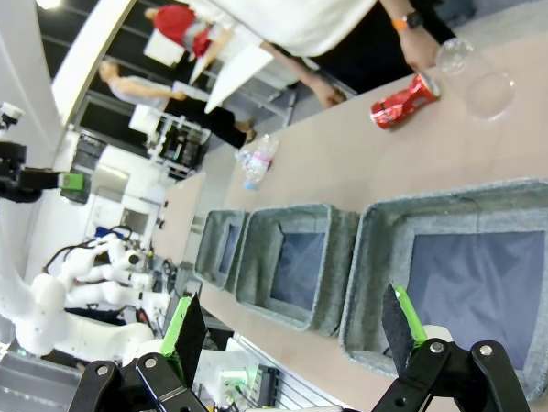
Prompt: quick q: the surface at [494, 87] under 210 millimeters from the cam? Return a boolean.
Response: false

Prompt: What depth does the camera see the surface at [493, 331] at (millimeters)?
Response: roughly 314 millimeters

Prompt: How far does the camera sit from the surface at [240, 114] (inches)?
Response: roughly 160.8 inches

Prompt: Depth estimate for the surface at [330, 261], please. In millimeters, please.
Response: roughly 527 millimeters

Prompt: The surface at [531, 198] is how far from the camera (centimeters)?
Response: roughly 29.7 centimeters

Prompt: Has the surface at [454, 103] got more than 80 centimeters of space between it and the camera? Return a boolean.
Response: false

